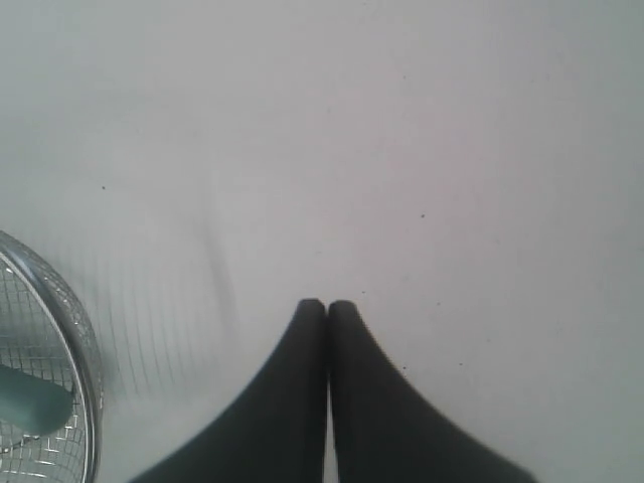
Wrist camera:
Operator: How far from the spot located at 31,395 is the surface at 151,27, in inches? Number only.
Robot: 7.2
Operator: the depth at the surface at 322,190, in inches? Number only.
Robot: 9.3
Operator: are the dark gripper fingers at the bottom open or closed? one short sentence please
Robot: the gripper is closed, with its fingers together.
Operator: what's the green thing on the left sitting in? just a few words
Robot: a round wire basket
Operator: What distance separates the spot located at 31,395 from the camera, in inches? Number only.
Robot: 9.2
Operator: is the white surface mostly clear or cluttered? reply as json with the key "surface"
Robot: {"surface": "mostly clear"}
